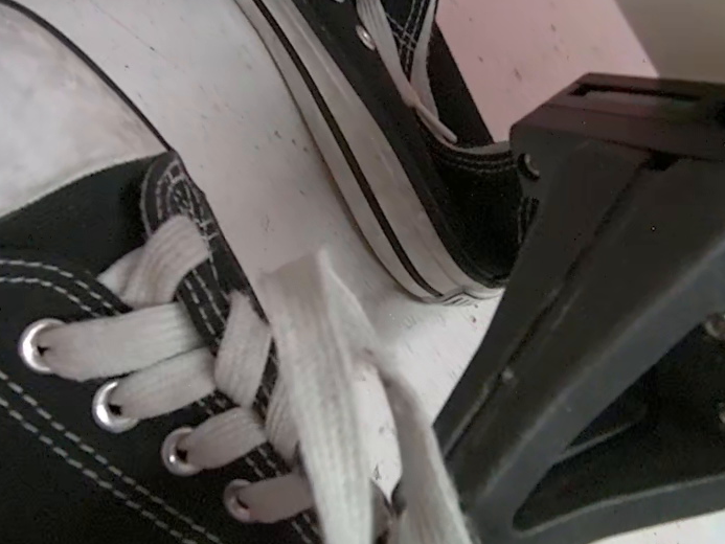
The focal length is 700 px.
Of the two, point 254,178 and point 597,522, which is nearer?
point 597,522

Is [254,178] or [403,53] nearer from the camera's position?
[254,178]

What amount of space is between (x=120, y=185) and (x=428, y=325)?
0.411 ft

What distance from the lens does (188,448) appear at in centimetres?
14.0

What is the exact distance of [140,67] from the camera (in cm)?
20.9

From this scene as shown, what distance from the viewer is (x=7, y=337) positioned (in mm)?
128

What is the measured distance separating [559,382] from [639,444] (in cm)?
3.6

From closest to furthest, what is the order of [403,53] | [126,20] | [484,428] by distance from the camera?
1. [484,428]
2. [126,20]
3. [403,53]

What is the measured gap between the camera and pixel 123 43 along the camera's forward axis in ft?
0.685

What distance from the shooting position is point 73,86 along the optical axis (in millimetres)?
147

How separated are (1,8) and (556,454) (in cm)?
13.7

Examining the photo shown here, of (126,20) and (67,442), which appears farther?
(126,20)

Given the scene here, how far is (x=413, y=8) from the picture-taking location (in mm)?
240

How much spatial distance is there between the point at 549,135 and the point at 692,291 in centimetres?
5.4

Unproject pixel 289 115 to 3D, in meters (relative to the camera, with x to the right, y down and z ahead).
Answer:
(-0.025, -0.050, 0.239)

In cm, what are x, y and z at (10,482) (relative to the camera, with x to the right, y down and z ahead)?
(-6.3, 3.5, 12.5)

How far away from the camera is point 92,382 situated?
135mm

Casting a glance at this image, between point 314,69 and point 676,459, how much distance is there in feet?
0.506

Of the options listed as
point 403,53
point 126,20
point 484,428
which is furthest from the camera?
point 403,53

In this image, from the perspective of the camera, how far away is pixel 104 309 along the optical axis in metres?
0.137

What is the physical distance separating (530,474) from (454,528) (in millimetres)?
25

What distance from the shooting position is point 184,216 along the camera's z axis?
146 mm

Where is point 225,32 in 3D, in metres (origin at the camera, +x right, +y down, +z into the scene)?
(-0.046, -0.075, 0.236)
